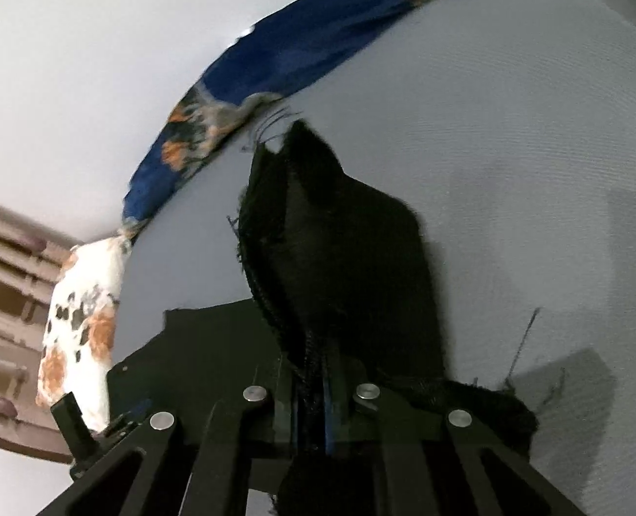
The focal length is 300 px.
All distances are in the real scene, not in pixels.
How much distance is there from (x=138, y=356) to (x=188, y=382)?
0.197 metres

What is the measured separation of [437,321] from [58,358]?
1.066 metres

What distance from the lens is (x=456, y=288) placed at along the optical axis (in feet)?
0.606

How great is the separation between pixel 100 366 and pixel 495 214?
93.4 centimetres

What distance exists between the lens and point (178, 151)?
54.1cm

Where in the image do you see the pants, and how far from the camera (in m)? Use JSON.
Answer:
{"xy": [211, 340], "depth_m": 0.335}

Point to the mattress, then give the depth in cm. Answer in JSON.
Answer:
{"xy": [529, 145], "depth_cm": 17.1}

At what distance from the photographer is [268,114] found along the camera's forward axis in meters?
0.465

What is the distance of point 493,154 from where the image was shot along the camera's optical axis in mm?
191

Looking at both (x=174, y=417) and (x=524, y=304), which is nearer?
(x=174, y=417)

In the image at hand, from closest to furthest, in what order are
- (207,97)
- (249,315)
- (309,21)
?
(249,315), (309,21), (207,97)

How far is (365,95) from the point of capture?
314 mm

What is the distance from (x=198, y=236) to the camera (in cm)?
47.5

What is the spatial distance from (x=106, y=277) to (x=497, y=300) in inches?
37.66

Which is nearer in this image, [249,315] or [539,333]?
[539,333]

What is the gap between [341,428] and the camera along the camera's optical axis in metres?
0.063

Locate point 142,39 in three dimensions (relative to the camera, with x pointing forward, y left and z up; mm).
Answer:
(386, 330, 416)

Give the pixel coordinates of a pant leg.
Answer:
[343, 242]

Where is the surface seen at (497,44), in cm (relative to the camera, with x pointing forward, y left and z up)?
(20.8, -18.6, 21.7)

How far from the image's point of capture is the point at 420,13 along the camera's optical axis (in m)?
0.300
